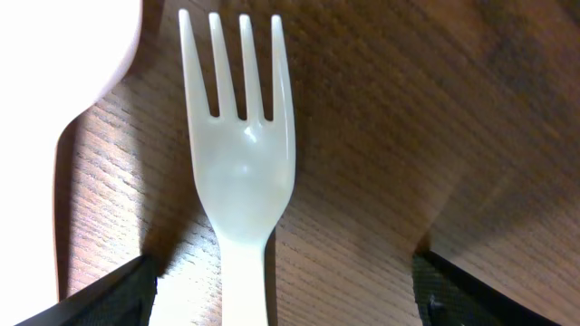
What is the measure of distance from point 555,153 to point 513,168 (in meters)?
0.010

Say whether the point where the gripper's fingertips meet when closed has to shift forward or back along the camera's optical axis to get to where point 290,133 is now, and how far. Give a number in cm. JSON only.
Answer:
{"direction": "back", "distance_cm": 2.2}

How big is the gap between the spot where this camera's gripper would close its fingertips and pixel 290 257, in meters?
0.003

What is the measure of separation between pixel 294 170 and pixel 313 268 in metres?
0.039

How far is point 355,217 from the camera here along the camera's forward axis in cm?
8.8

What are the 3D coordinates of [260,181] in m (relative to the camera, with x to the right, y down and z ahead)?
(-0.009, 0.005, 0.079)

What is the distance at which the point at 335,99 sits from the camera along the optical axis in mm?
70

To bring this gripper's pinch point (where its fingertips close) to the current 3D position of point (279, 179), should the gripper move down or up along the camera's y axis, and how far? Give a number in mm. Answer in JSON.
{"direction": "up", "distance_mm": 29}

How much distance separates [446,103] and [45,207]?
11.5 cm

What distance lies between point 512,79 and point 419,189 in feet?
0.113

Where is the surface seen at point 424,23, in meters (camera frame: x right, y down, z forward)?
(0.028, -0.030, 0.062)

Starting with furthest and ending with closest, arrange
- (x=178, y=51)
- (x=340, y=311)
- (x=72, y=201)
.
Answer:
1. (x=340, y=311)
2. (x=72, y=201)
3. (x=178, y=51)

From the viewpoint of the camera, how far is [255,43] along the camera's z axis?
0.065 meters

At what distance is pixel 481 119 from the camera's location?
72 millimetres

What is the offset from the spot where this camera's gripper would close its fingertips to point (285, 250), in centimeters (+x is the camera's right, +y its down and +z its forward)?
(-0.2, -0.6, -0.1)

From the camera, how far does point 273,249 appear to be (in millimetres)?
95

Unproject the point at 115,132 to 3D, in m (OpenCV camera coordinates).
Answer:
(-0.046, -0.008, 0.076)

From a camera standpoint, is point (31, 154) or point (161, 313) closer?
point (31, 154)

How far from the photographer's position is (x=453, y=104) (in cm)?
7.0

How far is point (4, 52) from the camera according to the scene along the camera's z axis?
0.065 meters

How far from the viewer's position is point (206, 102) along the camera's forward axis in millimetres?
71

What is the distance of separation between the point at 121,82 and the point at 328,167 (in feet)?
0.181

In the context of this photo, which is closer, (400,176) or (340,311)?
(400,176)

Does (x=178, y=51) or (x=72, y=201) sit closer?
(x=178, y=51)

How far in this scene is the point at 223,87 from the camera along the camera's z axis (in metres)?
0.069

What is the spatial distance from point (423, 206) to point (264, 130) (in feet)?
0.167

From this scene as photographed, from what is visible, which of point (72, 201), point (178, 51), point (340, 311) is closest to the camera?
point (178, 51)
